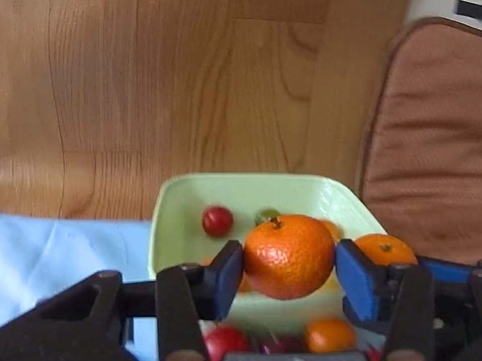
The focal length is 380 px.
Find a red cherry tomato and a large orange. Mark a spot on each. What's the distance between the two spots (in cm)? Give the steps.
Red cherry tomato: at (217, 221), depth ~ 31.8 cm
Large orange: at (288, 256), depth ~ 14.1 cm
Offset across the image ~ 6.7 cm
Depth offset = 31.8 - 14.1 = 17.7 cm
Straight-line distance = sqrt(offset across the image**2 + depth offset**2) = sqrt(6.7**2 + 17.7**2) = 18.9 cm
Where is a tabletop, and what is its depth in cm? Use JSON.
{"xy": [10, 253], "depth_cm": 24.2}
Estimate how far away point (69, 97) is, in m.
0.308
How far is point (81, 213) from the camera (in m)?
0.325
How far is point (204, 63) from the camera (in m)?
0.331
